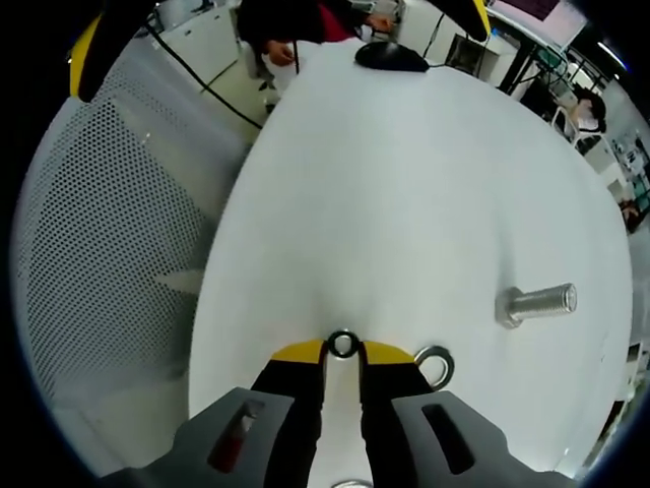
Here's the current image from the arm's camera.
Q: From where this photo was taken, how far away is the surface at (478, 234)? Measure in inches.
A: It's about 6 inches away.
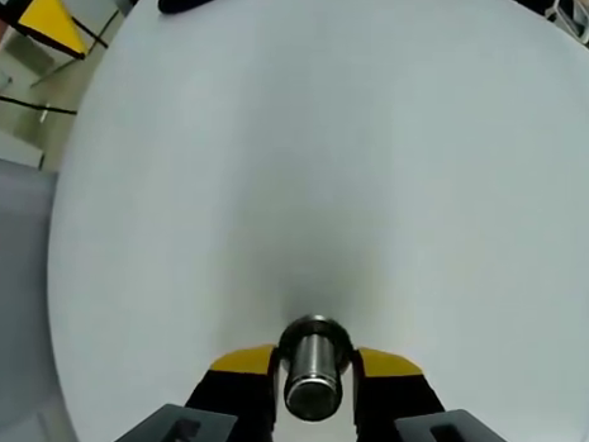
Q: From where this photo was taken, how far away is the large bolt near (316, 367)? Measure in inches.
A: It's about 3 inches away.
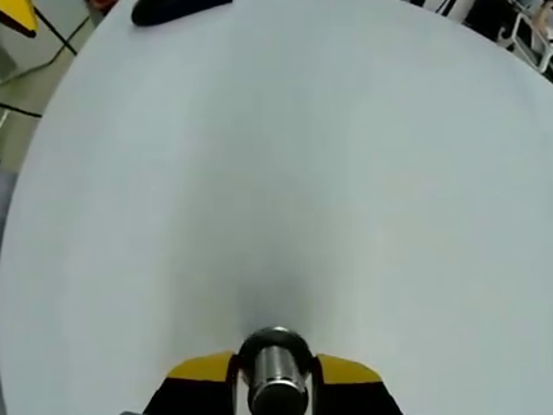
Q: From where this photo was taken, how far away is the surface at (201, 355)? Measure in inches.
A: It's about 5 inches away.
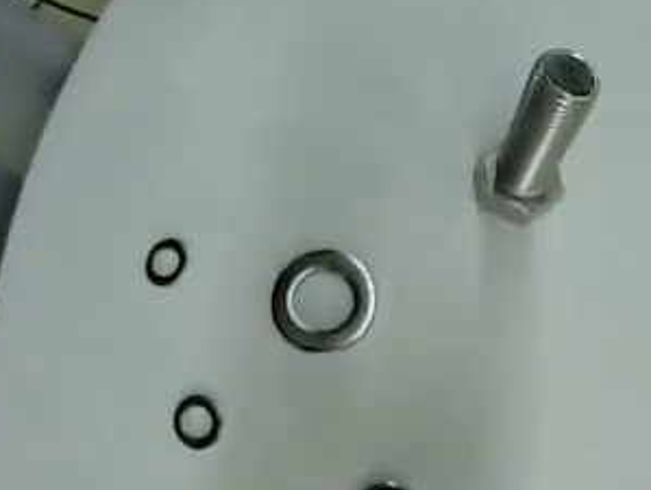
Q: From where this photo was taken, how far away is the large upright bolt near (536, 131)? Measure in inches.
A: It's about 5 inches away.
